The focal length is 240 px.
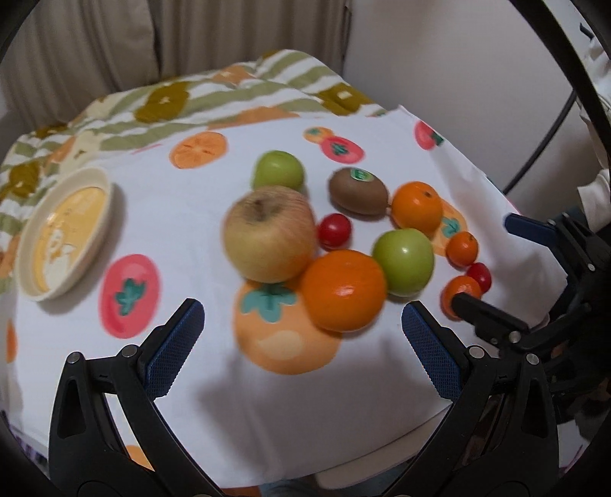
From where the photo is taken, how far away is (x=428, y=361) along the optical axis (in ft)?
0.258

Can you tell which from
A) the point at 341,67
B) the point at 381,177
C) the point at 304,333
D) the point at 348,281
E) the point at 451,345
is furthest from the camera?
the point at 341,67

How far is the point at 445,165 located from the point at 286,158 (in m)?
0.225

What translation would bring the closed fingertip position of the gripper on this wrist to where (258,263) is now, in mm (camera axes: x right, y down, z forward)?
(-29, -16, 19)

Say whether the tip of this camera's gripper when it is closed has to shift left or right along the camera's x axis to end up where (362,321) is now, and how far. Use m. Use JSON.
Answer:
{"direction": "right", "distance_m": 0.038}

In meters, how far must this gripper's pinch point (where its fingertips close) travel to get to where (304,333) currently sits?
0.054

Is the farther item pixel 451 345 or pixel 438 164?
pixel 438 164

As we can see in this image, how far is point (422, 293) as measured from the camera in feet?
0.625

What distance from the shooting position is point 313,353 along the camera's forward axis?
0.158m

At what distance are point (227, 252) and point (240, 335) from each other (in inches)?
2.49

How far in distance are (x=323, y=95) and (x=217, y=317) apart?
864 millimetres

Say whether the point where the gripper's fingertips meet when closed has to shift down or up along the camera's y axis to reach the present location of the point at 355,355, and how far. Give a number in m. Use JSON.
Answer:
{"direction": "down", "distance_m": 0.057}

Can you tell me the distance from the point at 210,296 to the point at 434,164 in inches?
13.00

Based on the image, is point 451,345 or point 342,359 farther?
point 342,359

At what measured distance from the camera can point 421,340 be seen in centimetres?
8.7

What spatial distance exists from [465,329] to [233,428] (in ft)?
0.693

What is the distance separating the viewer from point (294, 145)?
295 mm

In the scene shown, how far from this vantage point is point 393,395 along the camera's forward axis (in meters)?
0.139

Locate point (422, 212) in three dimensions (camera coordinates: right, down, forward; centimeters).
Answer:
(11.0, -2.0, 19.9)

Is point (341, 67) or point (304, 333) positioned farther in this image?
point (341, 67)

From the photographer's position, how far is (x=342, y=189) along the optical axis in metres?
0.216

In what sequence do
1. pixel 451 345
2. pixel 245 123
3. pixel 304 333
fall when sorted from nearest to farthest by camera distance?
1. pixel 451 345
2. pixel 304 333
3. pixel 245 123

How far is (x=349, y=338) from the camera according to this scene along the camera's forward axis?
0.544 ft

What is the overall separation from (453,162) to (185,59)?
4.224 ft

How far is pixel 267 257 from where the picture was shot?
0.147 meters

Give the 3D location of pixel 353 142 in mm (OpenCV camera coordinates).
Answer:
(69, -131, 313)

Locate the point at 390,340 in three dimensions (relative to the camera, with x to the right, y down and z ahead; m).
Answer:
(0.068, 0.085, 0.166)
